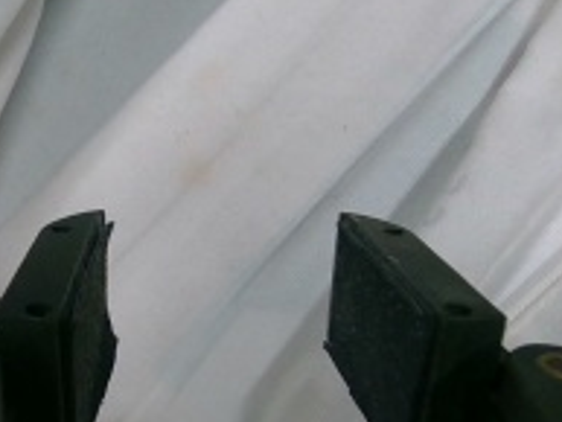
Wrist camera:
The white fabric seen at [260, 91] lies at roughly 0.204 meters from the camera.
Looking through the camera, the point at [327, 388] is about 0.134 meters away.
The point at [432, 336] is at a depth of 0.080 meters.
